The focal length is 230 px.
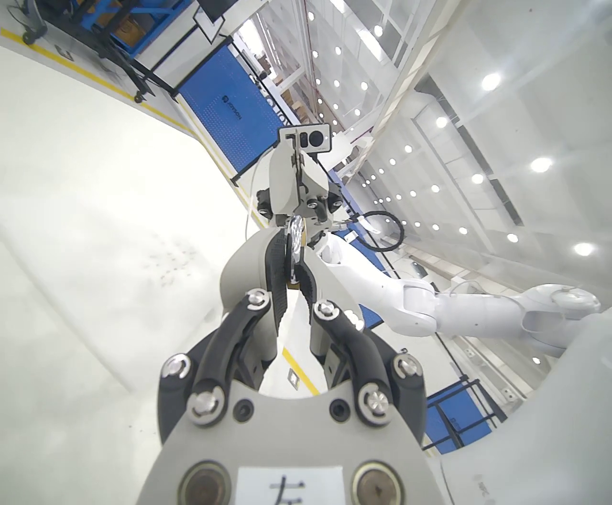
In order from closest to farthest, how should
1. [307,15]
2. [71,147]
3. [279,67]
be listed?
[71,147]
[307,15]
[279,67]

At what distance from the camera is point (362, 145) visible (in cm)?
554.2

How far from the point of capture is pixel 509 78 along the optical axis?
269.5 centimetres

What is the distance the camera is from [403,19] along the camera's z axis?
3.233 metres

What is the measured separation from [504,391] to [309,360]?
458.5cm

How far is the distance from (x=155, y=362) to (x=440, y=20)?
448.9cm

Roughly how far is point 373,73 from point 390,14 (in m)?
0.989

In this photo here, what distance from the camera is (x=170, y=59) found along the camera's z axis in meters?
2.584

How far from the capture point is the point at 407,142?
507.8 cm

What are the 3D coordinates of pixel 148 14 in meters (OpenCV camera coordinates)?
(-1.483, -2.383, 2.035)

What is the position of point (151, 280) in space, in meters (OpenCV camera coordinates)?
(-0.173, 0.033, 0.265)

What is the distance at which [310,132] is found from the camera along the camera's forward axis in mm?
275

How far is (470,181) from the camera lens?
171.58 inches

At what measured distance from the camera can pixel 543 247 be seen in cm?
381.4

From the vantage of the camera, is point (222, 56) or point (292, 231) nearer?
point (292, 231)

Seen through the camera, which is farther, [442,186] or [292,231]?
[442,186]

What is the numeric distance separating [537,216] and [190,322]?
540.7 cm

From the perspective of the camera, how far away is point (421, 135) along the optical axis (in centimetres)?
462.6

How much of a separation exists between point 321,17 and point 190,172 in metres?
5.861

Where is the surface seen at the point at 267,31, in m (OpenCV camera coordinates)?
(-0.664, -4.842, 4.737)

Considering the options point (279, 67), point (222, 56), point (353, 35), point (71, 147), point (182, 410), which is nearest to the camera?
point (182, 410)

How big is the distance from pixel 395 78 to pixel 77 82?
5129 millimetres

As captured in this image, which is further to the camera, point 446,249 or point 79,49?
point 446,249
